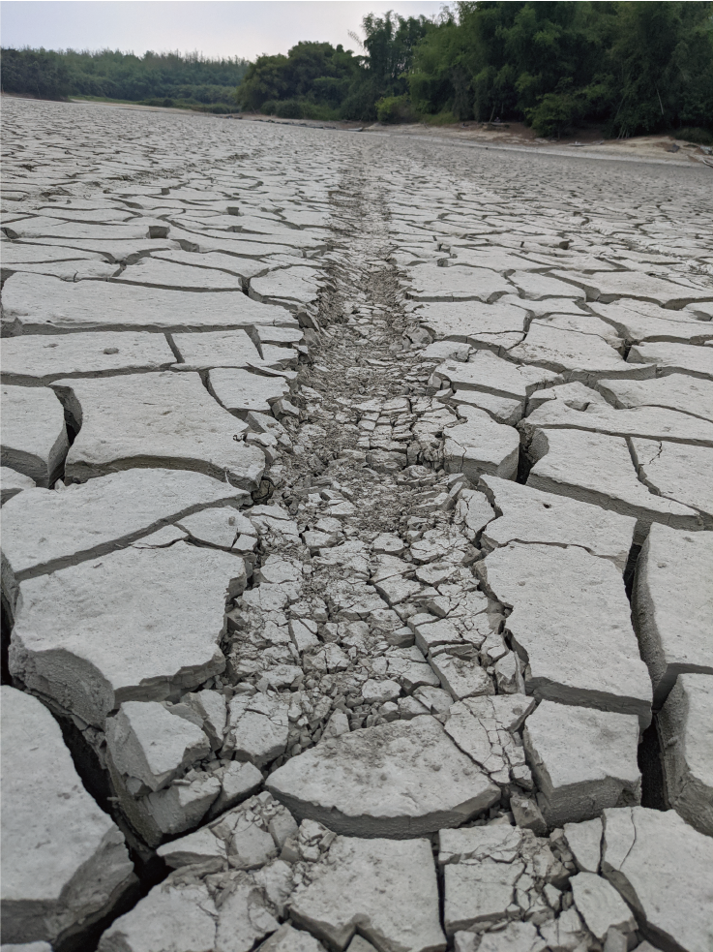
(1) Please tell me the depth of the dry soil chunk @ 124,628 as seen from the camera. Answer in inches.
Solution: 40.4
